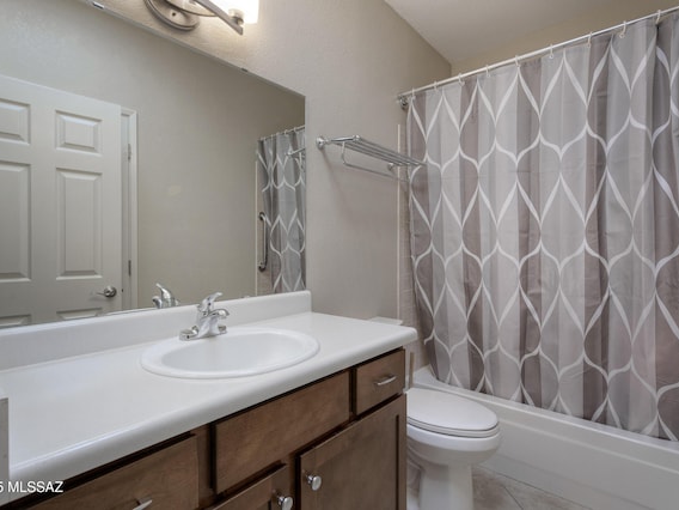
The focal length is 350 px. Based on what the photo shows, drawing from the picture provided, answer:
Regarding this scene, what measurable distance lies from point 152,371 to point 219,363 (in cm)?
27

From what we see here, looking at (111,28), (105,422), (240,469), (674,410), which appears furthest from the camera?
(674,410)

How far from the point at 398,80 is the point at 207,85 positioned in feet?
4.10

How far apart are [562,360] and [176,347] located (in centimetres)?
162

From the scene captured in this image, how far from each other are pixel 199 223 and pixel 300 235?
419 millimetres

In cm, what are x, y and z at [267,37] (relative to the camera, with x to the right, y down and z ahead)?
(-27, -80, 129)

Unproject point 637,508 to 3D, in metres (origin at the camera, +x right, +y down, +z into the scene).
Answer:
(1.19, 1.01, 1.39)

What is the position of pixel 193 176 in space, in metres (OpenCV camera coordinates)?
(-0.46, -0.25, 1.12)

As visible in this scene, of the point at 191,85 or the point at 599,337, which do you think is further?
the point at 599,337

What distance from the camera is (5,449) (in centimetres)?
30

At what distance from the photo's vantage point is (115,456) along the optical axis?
489mm

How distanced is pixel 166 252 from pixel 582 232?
166 cm

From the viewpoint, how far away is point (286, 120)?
1.38m

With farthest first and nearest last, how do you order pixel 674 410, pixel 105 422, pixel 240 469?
pixel 674 410 → pixel 240 469 → pixel 105 422

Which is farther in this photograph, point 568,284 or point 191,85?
point 568,284

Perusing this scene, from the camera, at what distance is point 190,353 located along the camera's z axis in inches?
36.6

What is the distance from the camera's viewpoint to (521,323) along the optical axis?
170cm

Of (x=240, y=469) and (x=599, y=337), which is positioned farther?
(x=599, y=337)

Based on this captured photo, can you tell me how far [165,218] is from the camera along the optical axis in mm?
1058

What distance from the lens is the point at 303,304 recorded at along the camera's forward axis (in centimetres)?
141

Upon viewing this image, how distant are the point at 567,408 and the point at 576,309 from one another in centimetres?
46

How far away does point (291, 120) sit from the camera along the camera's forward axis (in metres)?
1.39

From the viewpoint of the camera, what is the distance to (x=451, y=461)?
129cm
